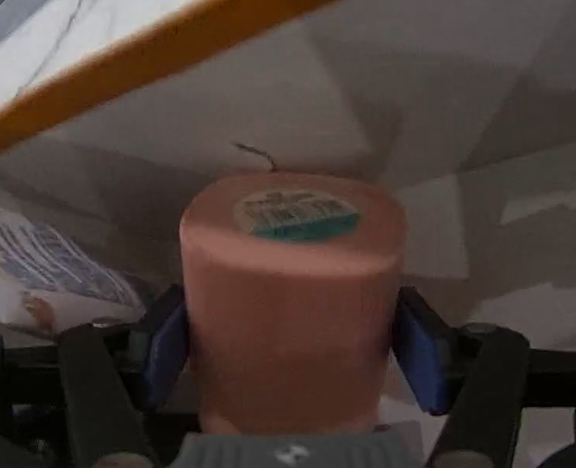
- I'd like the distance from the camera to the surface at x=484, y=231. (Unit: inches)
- 6.8in
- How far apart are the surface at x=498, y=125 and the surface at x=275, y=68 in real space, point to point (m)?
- 0.068m
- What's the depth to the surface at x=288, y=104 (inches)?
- 5.3in
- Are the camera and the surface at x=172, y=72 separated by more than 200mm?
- no
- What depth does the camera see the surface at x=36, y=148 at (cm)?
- 15.0cm
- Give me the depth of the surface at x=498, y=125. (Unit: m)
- 0.150m
